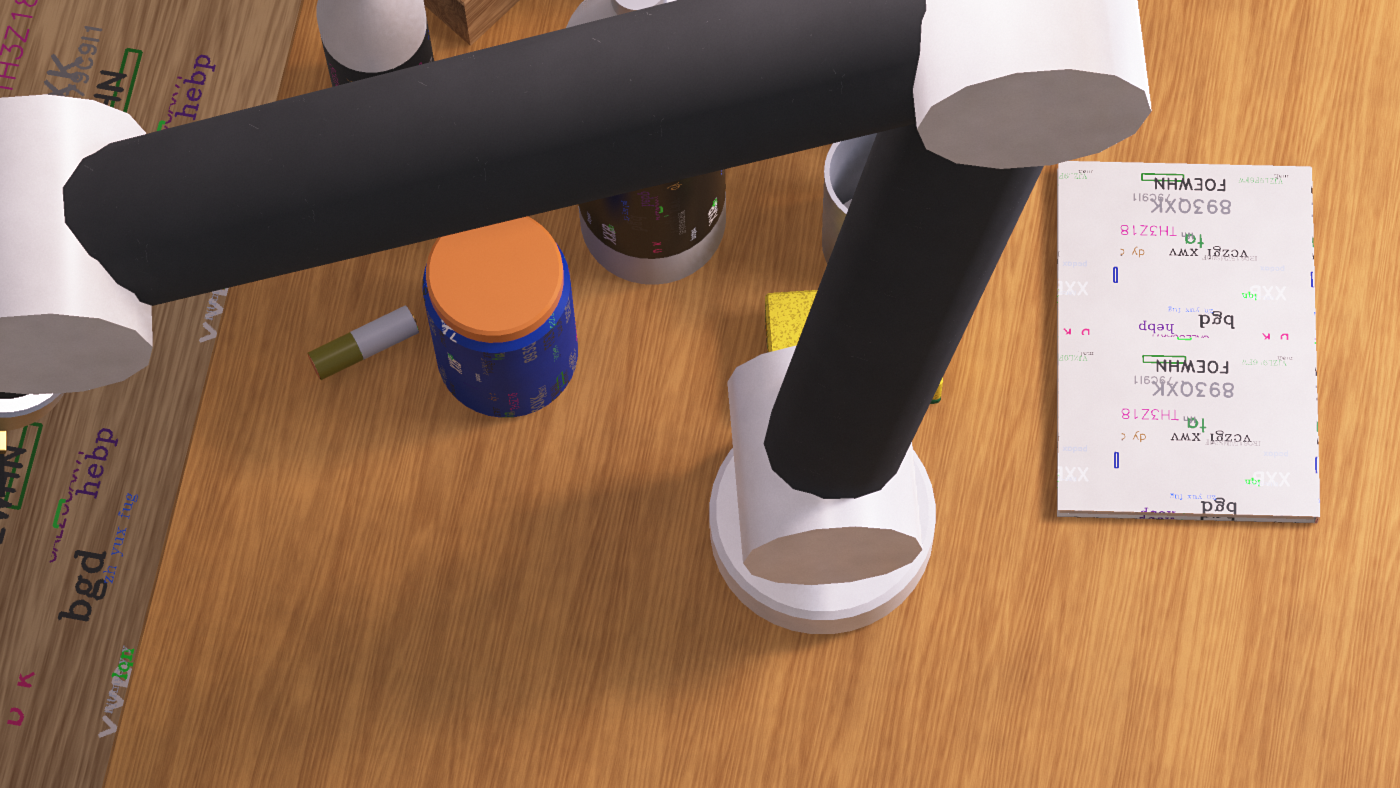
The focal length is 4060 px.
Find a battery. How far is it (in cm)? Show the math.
Pixel: (363, 342)
Opposite edges: (313, 367), (414, 317)
Size in the image = sqrt((414 - 313)^2 + (367 - 317)^2) = 113 px
Physical size ≈ 6.7 cm
Depth = focal length * physical size / size in the image = 4060 * 6.7 / 113 = 240.7 cm
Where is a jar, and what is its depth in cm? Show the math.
Pixel: (501, 317)
Opposite edges: (431, 335), (573, 306)
Size in the image = sqrt((573 - 431)^2 + (335 - 306)^2) = 145 px
Physical size ≈ 8.3 cm
Depth = focal length * physical size / size in the image = 4060 * 8.3 / 145 = 232.4 cm
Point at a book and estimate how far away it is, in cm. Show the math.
Pixel: (1186, 342)
Opposite edges: (1057, 342), (1315, 342)
Size in the image = 1315 - 1057 = 258 px
Physical size ≈ 15.2 cm
Depth = focal length * physical size / size in the image = 4060 * 15.2 / 258 = 239.2 cm
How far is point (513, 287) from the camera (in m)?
2.28
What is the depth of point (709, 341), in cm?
241.1
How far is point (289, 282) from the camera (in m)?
2.43
